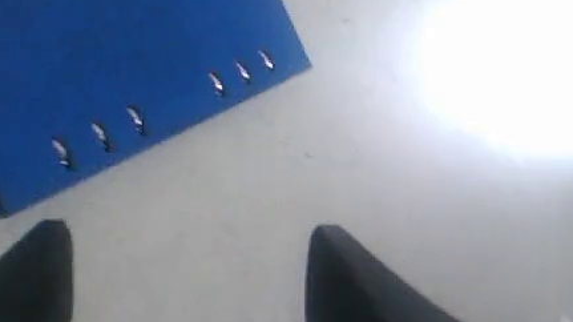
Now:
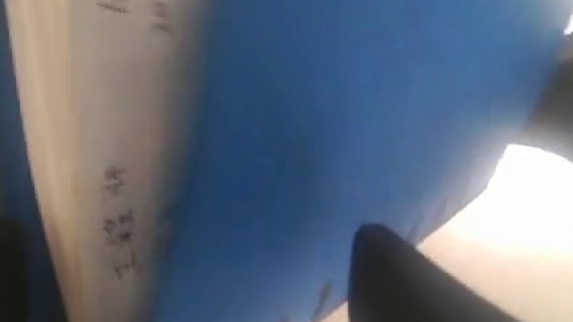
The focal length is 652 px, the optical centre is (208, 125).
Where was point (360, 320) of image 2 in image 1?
on the gripper
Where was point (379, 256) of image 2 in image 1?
on the gripper
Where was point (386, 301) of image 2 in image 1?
on the gripper
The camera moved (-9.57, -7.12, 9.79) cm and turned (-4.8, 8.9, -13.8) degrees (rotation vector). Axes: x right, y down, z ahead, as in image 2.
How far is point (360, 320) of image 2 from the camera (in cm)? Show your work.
Match in image 1: it moves with the camera, so can't triangulate
Depth ≈ 11.7 cm
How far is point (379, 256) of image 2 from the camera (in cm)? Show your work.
Match in image 1: it moves with the camera, so can't triangulate
Depth ≈ 10.8 cm
